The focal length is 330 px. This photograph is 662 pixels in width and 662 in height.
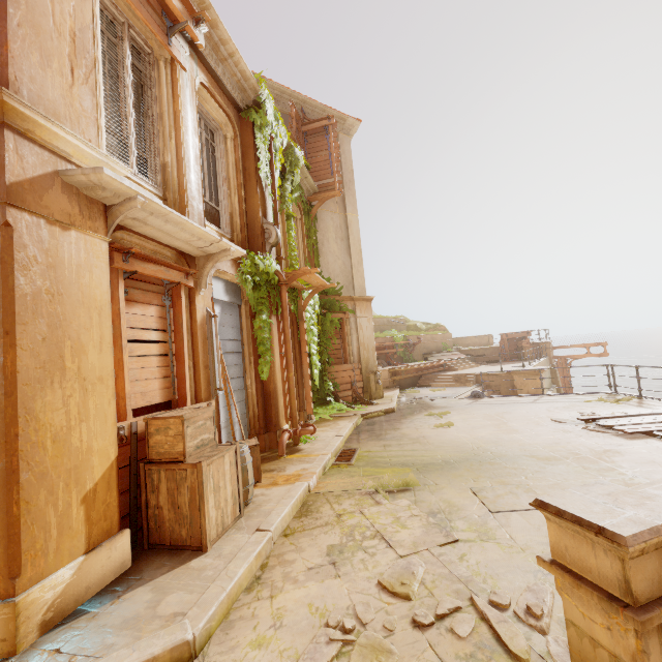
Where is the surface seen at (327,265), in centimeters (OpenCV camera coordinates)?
(-16, -282, 1419)

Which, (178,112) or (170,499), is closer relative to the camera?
(170,499)

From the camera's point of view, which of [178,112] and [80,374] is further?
[178,112]

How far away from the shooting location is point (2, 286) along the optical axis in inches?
110

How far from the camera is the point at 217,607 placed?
9.37 ft

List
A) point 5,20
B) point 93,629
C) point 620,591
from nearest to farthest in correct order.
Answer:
point 620,591
point 93,629
point 5,20

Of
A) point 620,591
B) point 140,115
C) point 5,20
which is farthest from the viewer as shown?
point 140,115

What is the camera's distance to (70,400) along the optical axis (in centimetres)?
320

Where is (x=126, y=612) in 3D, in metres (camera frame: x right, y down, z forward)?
(-1.78, 2.46, 2.89)

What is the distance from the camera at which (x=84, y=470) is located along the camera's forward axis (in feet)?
10.7

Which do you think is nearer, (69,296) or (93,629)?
(93,629)

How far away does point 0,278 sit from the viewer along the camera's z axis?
9.17ft

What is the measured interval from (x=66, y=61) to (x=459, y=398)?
13922mm

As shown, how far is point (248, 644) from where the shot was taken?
2.62 metres

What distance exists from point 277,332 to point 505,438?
6.04 metres

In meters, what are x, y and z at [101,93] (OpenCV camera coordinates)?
(-3.14, -3.25, 4.54)

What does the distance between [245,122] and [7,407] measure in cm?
822

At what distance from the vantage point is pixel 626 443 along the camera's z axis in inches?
253

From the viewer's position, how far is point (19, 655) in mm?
2543

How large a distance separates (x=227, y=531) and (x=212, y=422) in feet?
4.42

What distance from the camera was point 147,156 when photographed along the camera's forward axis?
5453mm

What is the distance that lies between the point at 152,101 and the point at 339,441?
7.71m

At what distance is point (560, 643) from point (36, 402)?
179 inches
